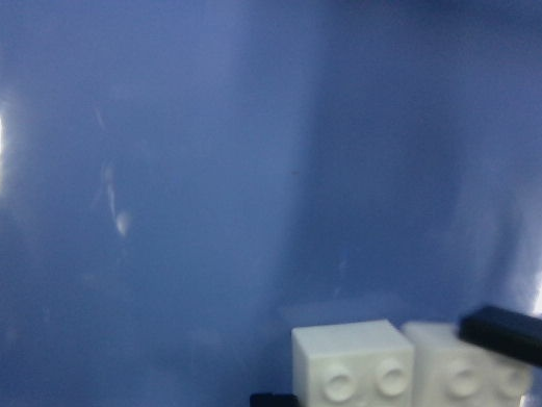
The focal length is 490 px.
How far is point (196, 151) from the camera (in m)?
0.142
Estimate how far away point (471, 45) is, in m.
0.143
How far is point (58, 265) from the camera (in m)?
0.148
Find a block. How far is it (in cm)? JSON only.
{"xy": [352, 369], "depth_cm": 14.4}
